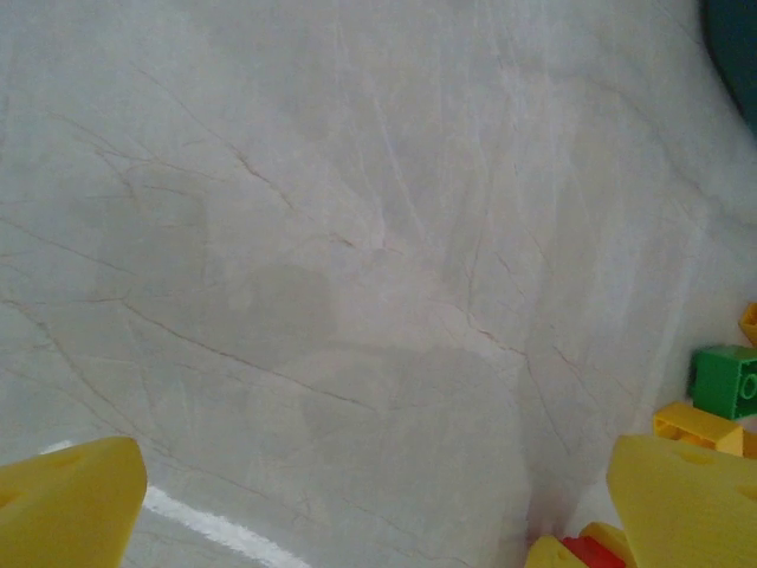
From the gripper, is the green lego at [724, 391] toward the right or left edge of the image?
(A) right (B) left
A

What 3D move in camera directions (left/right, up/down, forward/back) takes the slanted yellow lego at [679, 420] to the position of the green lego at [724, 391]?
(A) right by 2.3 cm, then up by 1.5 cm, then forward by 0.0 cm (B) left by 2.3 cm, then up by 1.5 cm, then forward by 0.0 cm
A

